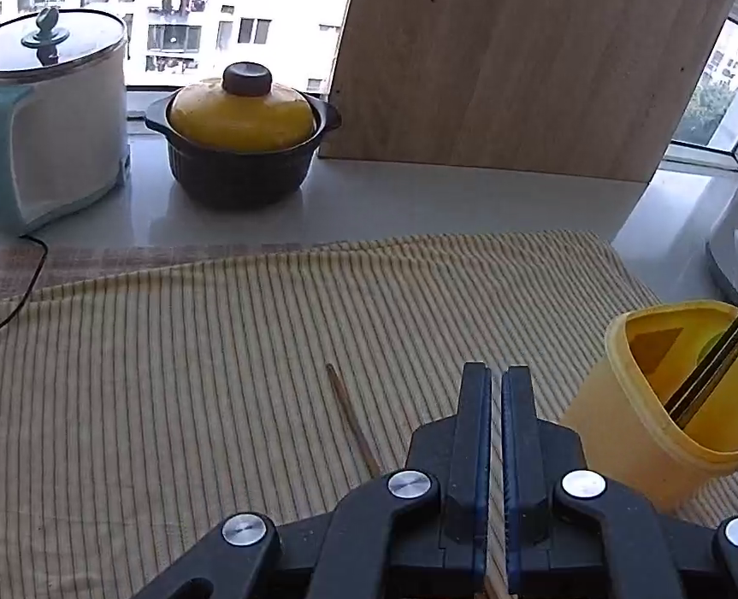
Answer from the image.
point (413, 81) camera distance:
22.0 inches.
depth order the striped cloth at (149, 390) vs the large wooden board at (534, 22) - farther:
The large wooden board.
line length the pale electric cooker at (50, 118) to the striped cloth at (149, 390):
9.1 inches.
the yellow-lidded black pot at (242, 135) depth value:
17.6 inches.
